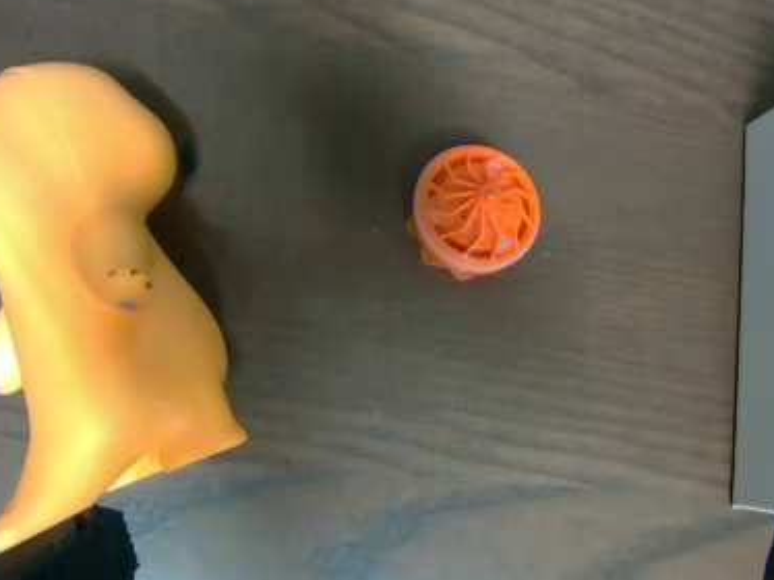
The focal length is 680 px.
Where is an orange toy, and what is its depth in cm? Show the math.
Position in the image: (50, 168)
Opposite edges: (18, 69), (110, 488)
Size in the image = sqrt((110 - 18)**2 + (488 - 69)**2) = 429 px
Physical size ~ 12.8 cm
Distance from the camera = focal length * physical size / size in the image = 680 * 12.8 / 429 = 20.3 cm
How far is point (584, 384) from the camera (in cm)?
29.1
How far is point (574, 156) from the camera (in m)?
0.309
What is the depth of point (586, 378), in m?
0.291
